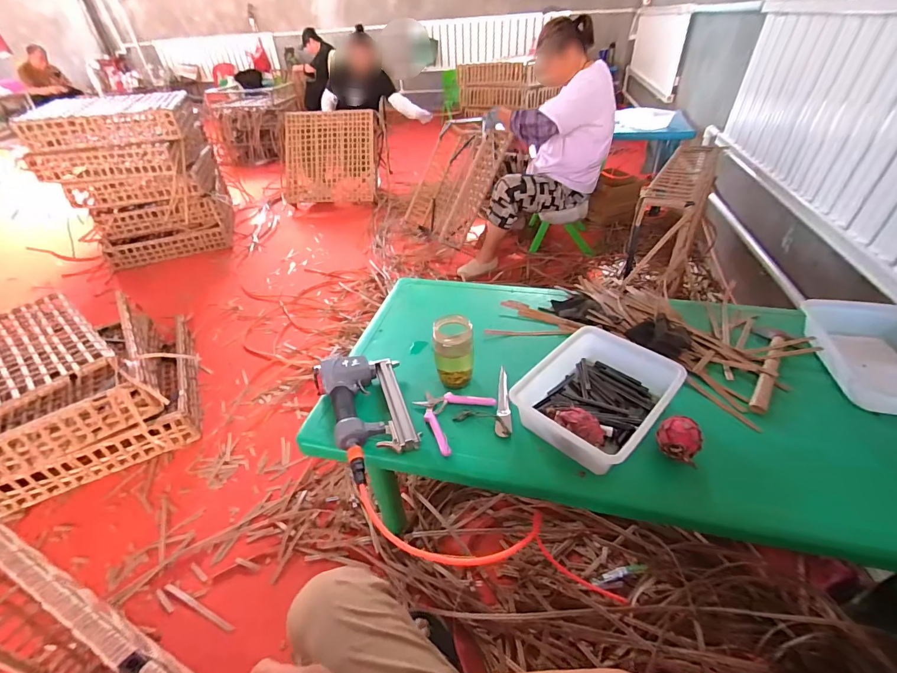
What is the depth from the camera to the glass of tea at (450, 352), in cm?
77.8
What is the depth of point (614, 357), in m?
0.678
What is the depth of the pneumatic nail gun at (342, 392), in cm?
73.8
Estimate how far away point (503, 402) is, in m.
0.753
